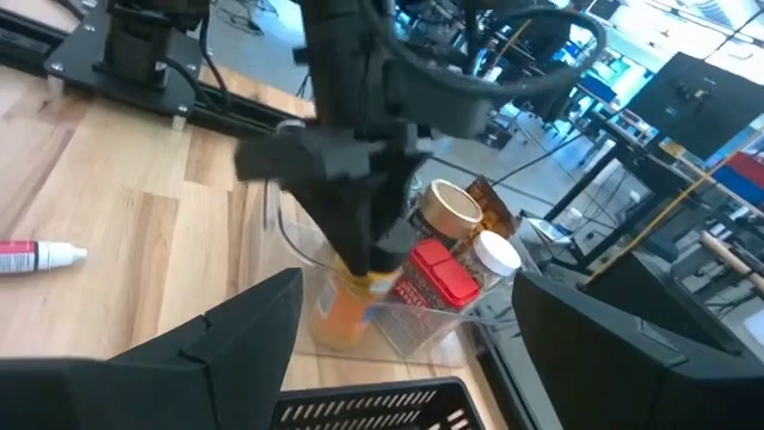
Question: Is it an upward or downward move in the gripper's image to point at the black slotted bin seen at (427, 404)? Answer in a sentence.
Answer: To line up on the black slotted bin, the camera view shows the gripper should go down.

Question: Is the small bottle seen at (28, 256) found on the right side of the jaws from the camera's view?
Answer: No.

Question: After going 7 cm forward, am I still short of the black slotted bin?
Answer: Yes.

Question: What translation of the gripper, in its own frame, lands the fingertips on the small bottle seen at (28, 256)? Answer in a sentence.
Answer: In gripper coordinates, the offset from the fingertips to the small bottle seen at (28, 256) is 22.3 cm to the left, 4.8 cm down and 11.3 cm forward.

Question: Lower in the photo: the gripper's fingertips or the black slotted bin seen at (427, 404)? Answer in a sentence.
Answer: In the photo, the black slotted bin seen at (427, 404) appears lower than the gripper's fingertips.

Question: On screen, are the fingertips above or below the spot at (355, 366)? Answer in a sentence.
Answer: The fingertips appear above the spot at (355, 366) in the image.

